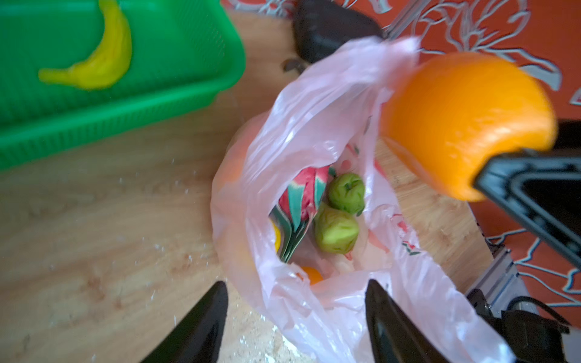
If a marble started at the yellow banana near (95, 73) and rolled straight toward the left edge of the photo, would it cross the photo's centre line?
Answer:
No.
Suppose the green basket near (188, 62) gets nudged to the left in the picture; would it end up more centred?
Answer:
No.
